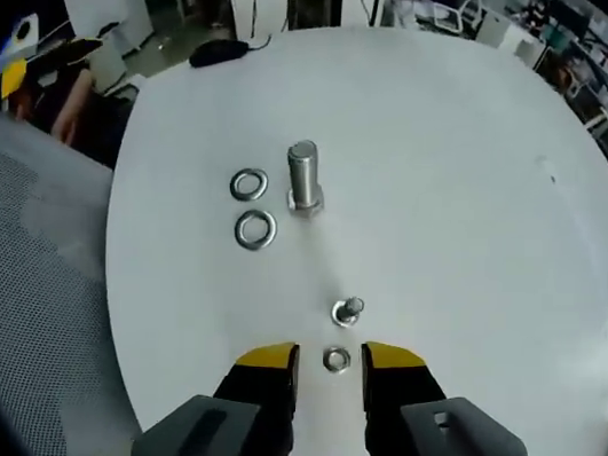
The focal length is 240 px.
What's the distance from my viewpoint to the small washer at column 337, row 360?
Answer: 155 millimeters
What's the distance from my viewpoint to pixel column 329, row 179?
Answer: 218 millimeters
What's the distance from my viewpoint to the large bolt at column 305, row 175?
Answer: 160 millimeters
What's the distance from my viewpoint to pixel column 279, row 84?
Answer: 290 millimeters
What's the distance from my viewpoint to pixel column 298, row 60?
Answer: 322 millimeters
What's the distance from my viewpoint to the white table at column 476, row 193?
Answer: 208 millimeters
